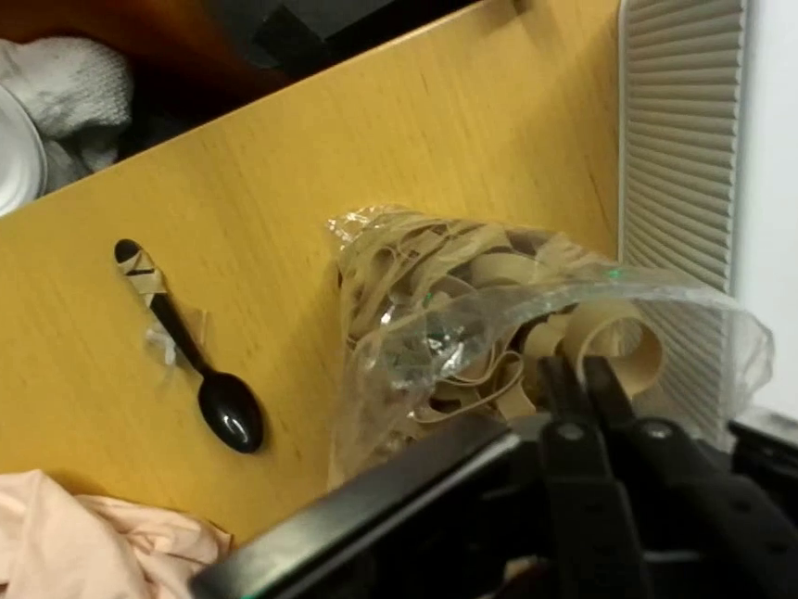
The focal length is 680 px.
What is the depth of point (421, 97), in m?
0.394
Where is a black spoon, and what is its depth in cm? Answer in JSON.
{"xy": [228, 404], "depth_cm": 44.3}
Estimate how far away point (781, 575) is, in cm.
8.9
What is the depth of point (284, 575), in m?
0.089
